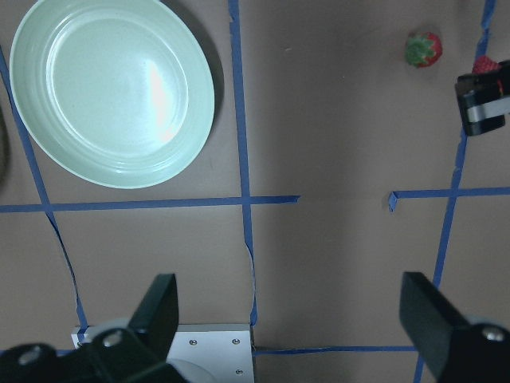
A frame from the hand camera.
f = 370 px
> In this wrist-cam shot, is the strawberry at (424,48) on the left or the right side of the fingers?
The answer is right.
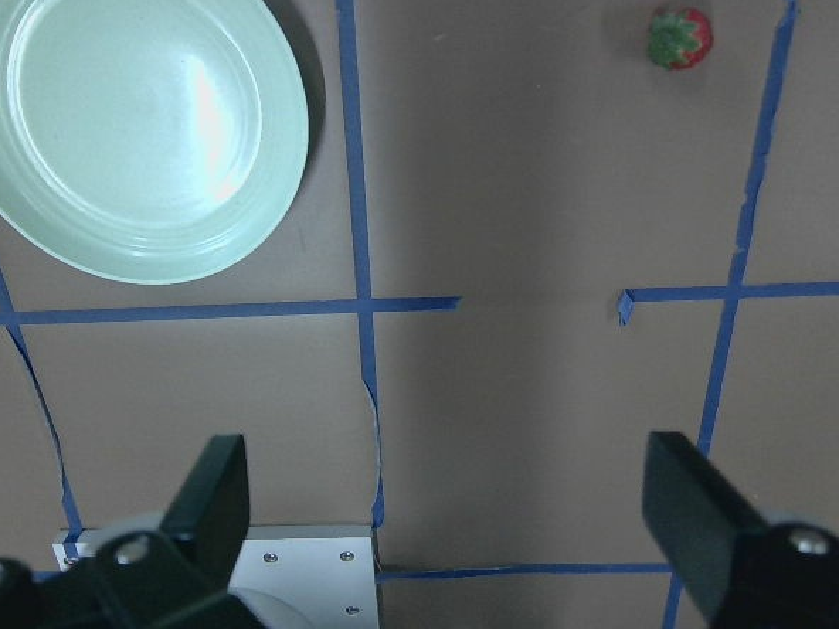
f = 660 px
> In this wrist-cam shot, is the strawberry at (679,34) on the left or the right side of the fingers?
The answer is right.
